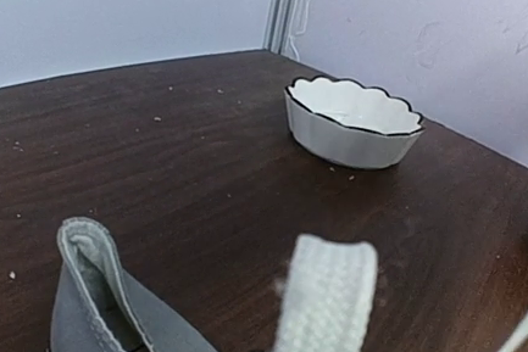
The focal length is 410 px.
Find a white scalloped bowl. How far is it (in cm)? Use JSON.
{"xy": [355, 132], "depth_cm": 34.1}
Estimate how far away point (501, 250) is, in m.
0.293
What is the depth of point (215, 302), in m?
0.208
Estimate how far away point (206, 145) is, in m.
0.361
